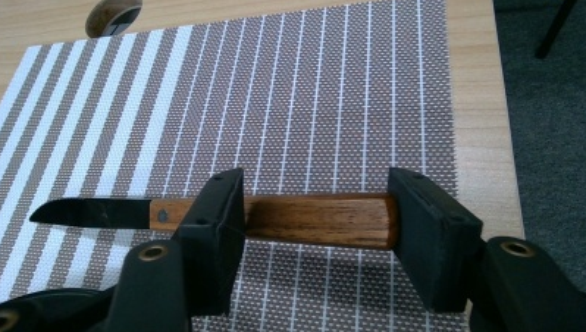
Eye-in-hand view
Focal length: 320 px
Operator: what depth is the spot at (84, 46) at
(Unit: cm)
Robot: ~23.4 cm
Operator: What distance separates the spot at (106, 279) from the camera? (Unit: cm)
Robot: ~15.6 cm
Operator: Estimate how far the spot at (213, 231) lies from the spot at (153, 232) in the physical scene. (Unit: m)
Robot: ~0.107 m
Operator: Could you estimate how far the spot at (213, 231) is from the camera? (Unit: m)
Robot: ~0.069 m
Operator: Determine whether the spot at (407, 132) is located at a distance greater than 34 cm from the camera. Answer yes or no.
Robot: no
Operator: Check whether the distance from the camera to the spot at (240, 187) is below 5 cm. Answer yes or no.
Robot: no
